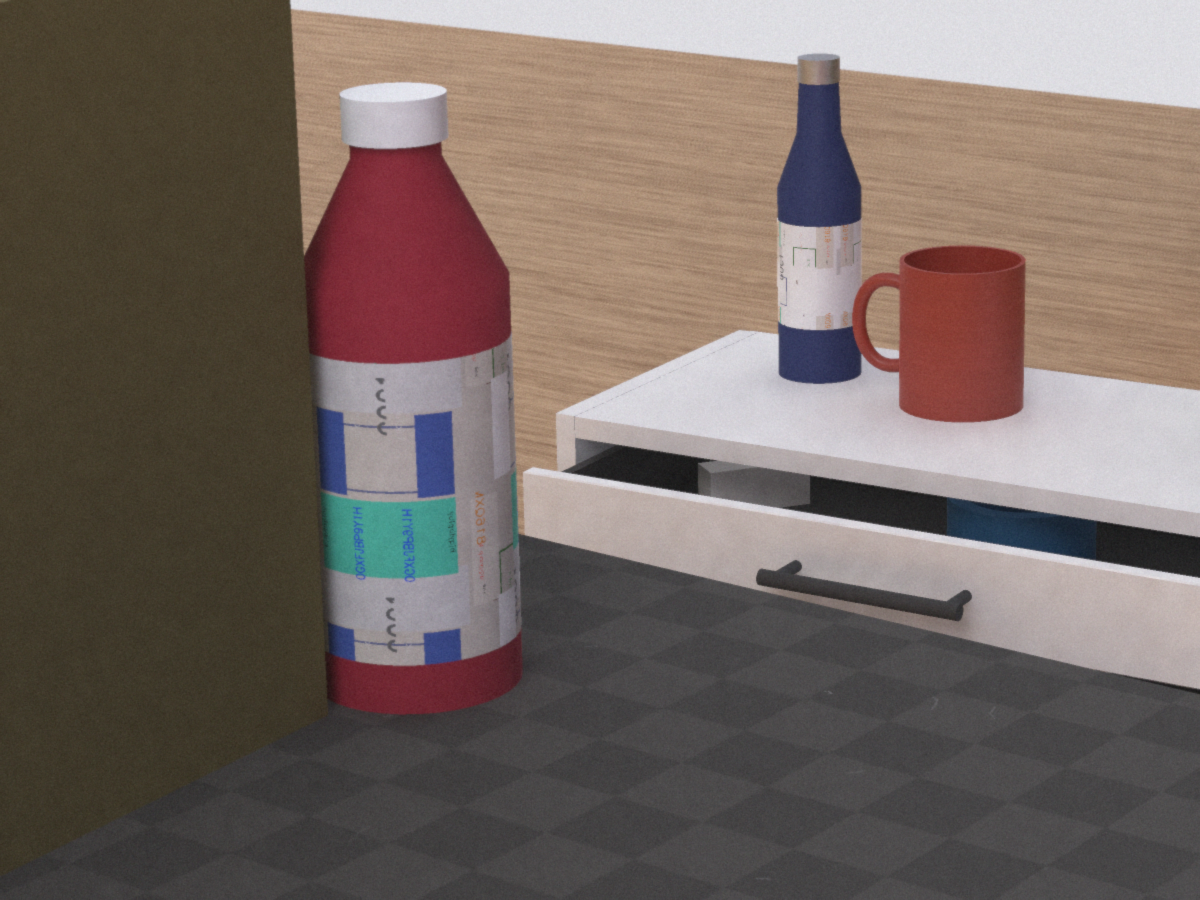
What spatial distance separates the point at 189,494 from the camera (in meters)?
0.84

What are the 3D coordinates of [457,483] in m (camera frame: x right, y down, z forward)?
(-0.040, 0.009, 0.886)

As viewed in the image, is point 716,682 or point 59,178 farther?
point 716,682

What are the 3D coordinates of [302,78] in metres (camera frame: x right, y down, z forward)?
(-0.574, -0.716, 6.058)

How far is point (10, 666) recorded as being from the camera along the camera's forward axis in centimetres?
79.3

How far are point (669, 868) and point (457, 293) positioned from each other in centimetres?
17.7

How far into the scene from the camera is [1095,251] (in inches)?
178.34

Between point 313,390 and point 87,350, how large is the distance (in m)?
0.10

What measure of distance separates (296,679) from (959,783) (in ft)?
0.62

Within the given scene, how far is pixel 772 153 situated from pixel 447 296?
4.42 m

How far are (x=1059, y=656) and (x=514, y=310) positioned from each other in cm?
239.5

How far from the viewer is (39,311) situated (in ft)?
2.57

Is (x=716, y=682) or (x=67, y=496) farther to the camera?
(x=716, y=682)

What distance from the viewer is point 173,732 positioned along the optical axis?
0.85 meters

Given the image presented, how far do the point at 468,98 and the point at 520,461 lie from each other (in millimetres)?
2308

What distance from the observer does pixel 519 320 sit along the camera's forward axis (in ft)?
13.87

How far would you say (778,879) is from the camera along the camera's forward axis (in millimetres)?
788

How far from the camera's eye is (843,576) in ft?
6.60

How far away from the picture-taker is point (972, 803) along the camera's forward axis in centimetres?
83.1

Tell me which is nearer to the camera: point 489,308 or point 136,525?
point 136,525

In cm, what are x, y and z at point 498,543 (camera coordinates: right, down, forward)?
(-2.9, 2.7, 90.1)
